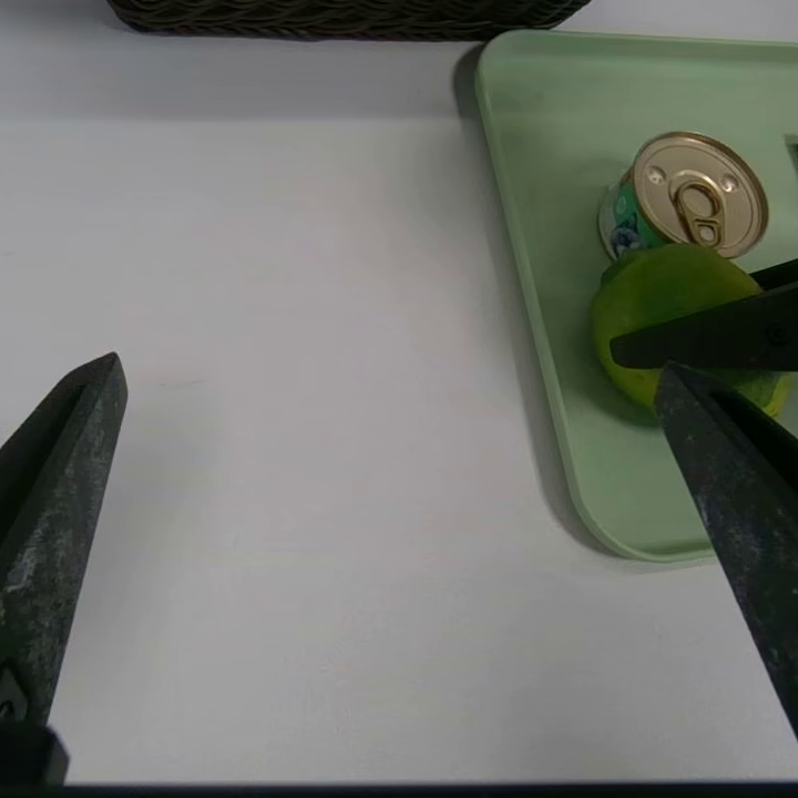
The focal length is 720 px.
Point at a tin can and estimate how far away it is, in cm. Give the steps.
Location: (685, 197)
Edge pixels: (606, 196), (764, 193)
Size in the image = sqrt((764 - 606)^2 + (196 - 193)^2) = 158 px
Actual size: about 7.2 cm
Distance = focal length * actual size / size in the image = 720 * 7.2 / 158 = 32.8 cm
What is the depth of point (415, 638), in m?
0.265
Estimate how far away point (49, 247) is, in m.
0.291
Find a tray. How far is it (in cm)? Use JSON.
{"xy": [582, 92], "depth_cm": 37.1}
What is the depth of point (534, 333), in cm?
30.8
